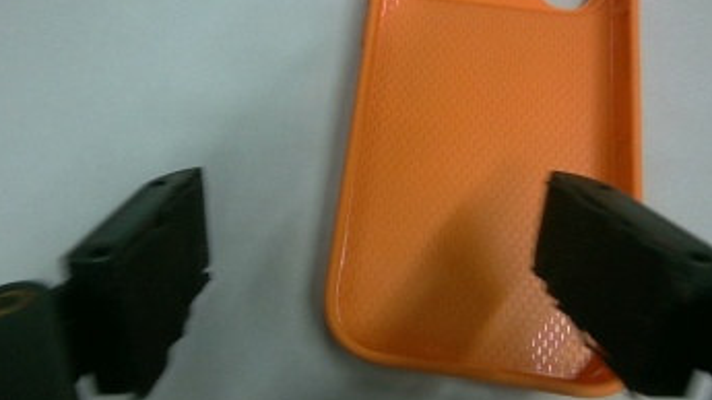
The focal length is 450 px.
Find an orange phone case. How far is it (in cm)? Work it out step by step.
Location: (498, 102)
Endpoints: (349, 140), (638, 168)
Size in pixels = √((638 - 349)² + (168 - 140)²) = 290 px
Physical size ≈ 7.6 cm
Distance from the camera = focal length × physical size / size in pixels = 450 × 7.6 / 290 = 11.8 cm
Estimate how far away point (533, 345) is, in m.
0.110
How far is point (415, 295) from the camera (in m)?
0.114
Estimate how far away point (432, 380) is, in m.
0.110
